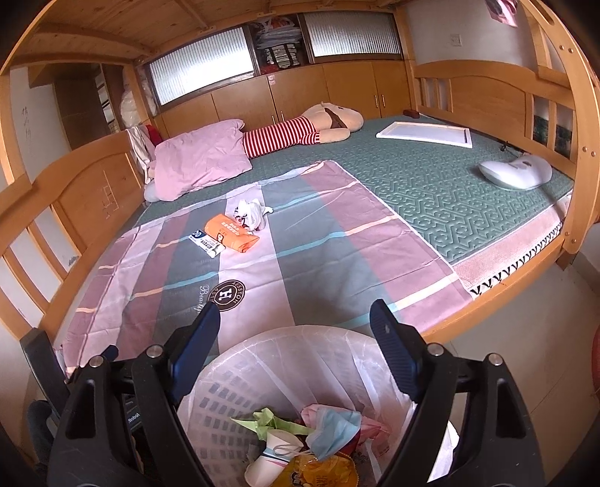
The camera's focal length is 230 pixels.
Q: From the mat @ (431, 179), how far is the bin liner @ (300, 359)? Use centimeters.
A: roughly 63.1 cm
Q: From the plush toy @ (300, 133), how far is the surface at (264, 174)? Use centimeters.
A: roughly 40.9 cm
Q: From the surface at (389, 274), how far is the surface at (356, 305)? Use centimeters.
A: roughly 8.4 cm
Q: From the surface at (201, 325), how far is the surface at (108, 152)? Use centimeters.
A: roughly 121.2 cm
Q: From the surface at (240, 122), how far is the surface at (151, 209)? Use centimeters.
A: roughly 67.5 cm
